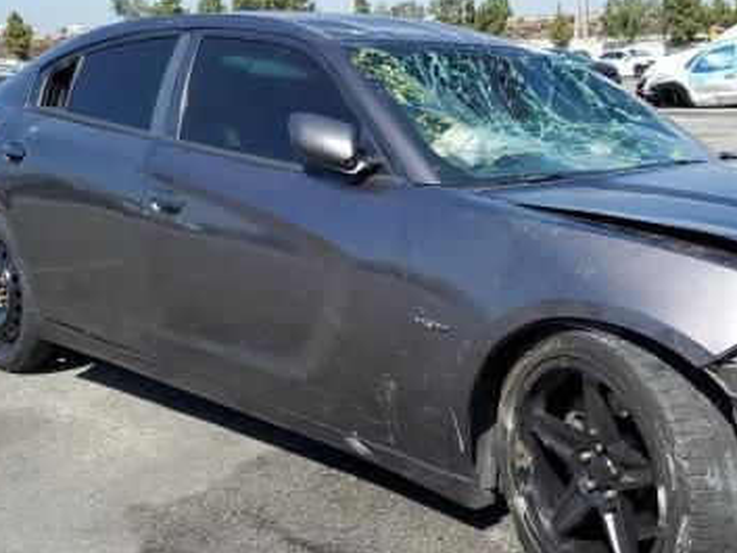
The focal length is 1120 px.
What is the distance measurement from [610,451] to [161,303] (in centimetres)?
183

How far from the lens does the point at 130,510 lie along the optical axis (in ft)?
12.3

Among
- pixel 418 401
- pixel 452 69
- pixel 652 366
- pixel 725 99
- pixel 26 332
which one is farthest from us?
pixel 725 99

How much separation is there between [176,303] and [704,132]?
44.8 feet

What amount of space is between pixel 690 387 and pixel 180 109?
87.1 inches

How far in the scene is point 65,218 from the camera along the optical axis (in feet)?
14.7

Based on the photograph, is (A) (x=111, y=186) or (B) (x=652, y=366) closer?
(B) (x=652, y=366)

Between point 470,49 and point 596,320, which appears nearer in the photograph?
point 596,320

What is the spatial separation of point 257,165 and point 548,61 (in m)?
1.28

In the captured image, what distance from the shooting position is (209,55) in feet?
13.4

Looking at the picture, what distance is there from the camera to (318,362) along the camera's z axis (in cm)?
344

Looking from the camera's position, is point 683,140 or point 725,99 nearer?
point 683,140

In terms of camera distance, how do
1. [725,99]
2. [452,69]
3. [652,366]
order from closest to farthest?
[652,366] → [452,69] → [725,99]

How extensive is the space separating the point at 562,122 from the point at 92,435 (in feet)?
7.08

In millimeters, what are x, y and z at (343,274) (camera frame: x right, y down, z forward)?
(-72, -6, 3311)

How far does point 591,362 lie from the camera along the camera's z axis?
274 centimetres

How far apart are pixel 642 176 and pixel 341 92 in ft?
3.21

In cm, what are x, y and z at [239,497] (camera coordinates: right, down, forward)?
(-42, 73, 377)

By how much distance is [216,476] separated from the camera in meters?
3.97

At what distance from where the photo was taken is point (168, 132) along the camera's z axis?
4076 mm

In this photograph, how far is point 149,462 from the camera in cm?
415

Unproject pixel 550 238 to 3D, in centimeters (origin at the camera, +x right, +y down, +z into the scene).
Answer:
(47, -10, 286)

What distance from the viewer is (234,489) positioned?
3846 mm
